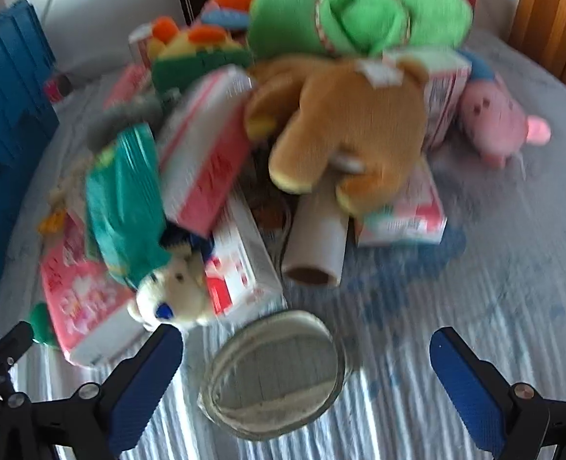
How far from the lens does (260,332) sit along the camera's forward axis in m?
0.221

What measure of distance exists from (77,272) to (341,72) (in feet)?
0.831

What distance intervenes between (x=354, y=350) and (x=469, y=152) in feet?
0.894

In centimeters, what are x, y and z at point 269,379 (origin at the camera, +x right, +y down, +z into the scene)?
(-1.2, 11.2, 20.6)

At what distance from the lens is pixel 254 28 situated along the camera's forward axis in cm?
24.4

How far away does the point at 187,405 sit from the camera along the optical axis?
200 millimetres

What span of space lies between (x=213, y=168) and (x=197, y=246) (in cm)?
5.6

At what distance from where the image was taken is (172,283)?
189 mm

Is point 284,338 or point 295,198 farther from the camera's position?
point 295,198

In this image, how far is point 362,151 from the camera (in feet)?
0.582

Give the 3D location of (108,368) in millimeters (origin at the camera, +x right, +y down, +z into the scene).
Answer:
(-163, 123, 220)

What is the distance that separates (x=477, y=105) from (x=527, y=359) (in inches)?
9.57

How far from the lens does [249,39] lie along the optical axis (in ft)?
0.838

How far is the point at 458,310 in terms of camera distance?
0.701 feet

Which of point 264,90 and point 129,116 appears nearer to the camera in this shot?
point 264,90

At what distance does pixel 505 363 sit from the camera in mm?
181

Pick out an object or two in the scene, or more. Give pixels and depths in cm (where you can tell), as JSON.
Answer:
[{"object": "table", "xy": [548, 302], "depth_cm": 19.9}, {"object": "round tabletop", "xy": [548, 253], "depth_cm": 22.5}, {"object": "glass jar", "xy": [275, 374]}]
